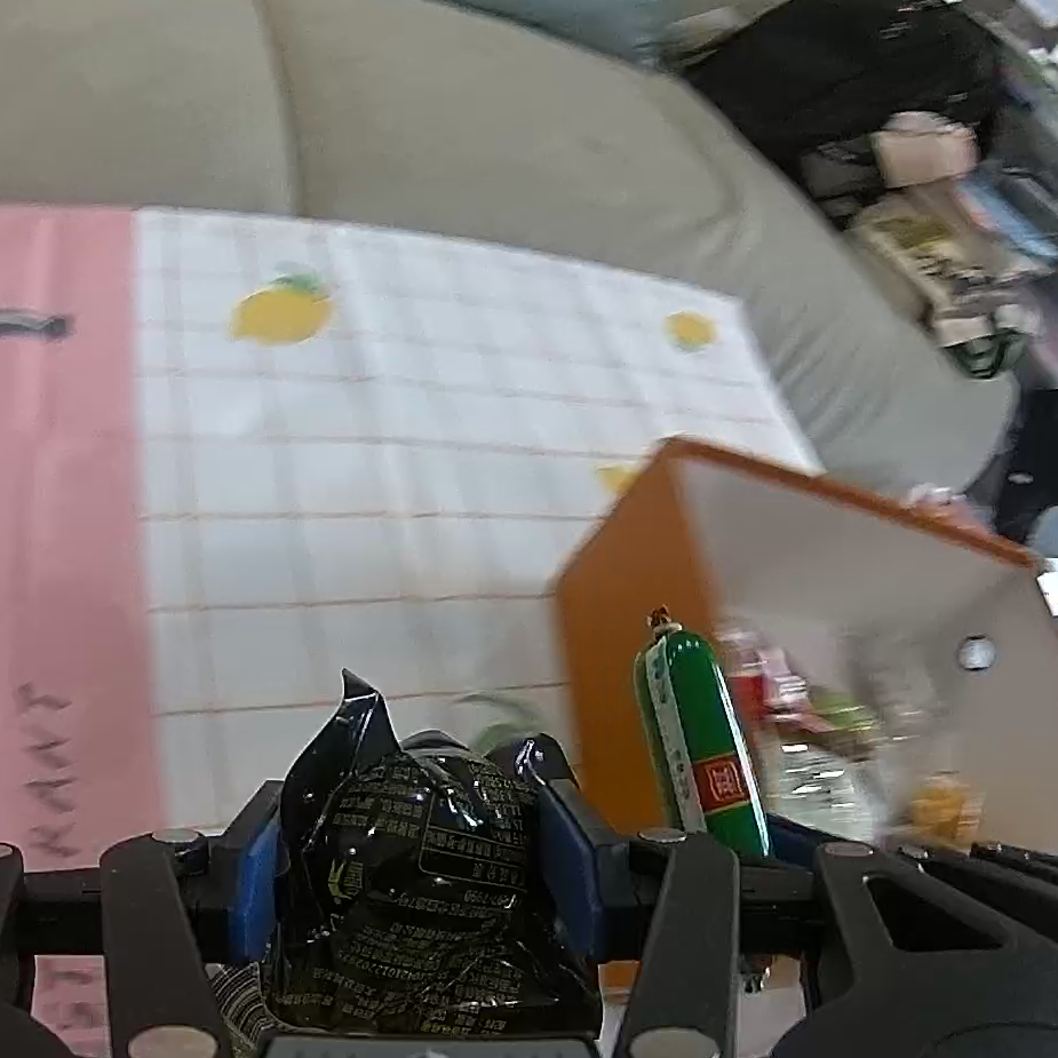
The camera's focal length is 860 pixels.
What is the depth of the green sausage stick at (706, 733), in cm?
20.1
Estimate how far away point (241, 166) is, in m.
0.570
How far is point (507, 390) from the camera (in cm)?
50.9
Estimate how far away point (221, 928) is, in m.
0.094
